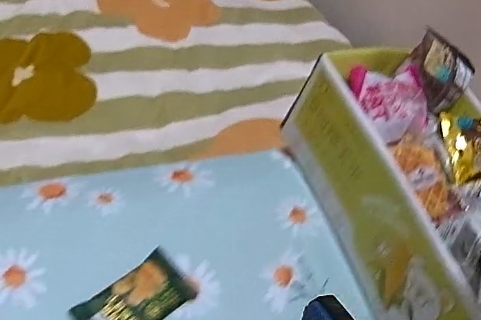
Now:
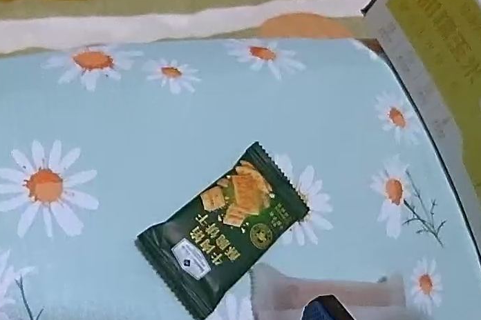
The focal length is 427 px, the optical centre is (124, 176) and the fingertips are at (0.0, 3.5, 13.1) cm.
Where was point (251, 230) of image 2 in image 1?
[146, 308]
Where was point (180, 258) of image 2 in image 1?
out of view
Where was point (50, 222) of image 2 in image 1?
[16, 299]
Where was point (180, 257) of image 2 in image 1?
out of view
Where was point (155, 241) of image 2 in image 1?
[82, 312]
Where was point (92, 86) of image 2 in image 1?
[49, 211]
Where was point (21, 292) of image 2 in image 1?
out of view
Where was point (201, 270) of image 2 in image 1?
out of view
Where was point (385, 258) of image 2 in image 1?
out of view
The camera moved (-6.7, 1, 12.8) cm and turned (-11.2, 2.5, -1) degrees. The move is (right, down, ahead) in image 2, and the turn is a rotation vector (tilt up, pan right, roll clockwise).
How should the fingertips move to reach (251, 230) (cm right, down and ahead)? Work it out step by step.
Match in image 1: (146, 308)
Lens distortion: small
Corrected for the turn = (146, 308) rotated by (11.2, -2.5, 1) degrees = (125, 221)
Parallax in x = 125 - 251 = -126 px
Pixels from centre = 125 - 124 = 1 px
Depth = (focal length * move right - pixels from centre * move ahead) / parallax = (427 * (-6.7) - 1 * 12.8) / (-126) = (-2860.9 - 12.8) / (-126) = -2873.7 / (-126) = 22.8 cm
Right of the camera: about 7.0 cm
Down from the camera: about 3.0 cm
From the fingertips = (right, down, depth) - fingertips = (7.0, 3.0, 22.8) - (0.0, 3.5, 13.1) = (7.0, -0.5, 9.7) cm
Would the fingertips close on that exact spot? no
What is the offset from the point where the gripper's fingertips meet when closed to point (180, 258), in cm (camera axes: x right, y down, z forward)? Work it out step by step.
Match in image 1: out of view, so can't triangulate
Depth: about 21.2 cm
Right of the camera = (x - centre x) * depth / focal length = (180 - 124) * 21.2 / 427 = 2.8 cm
Down from the camera = (y - centre y) * depth / focal length = (258 - 176) * 21.2 / 427 = 4.1 cm
From the fingertips = (right, down, depth) - fingertips = (2.8, 4.1, 21.2) - (0.0, 3.5, 13.1) = (2.8, 0.6, 8.1) cm
Would the fingertips close on that exact spot? no
